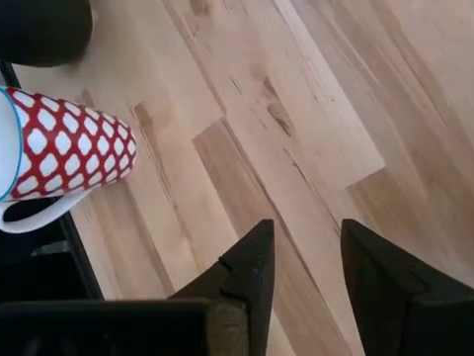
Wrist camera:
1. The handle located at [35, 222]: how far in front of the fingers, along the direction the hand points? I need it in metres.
0.15 metres
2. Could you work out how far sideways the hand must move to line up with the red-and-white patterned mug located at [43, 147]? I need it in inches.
left by 7 inches
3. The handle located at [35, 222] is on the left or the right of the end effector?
left
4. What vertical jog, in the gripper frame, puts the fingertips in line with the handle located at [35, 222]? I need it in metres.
down by 0.07 metres
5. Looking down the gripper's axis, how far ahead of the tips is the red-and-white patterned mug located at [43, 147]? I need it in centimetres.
12 centimetres
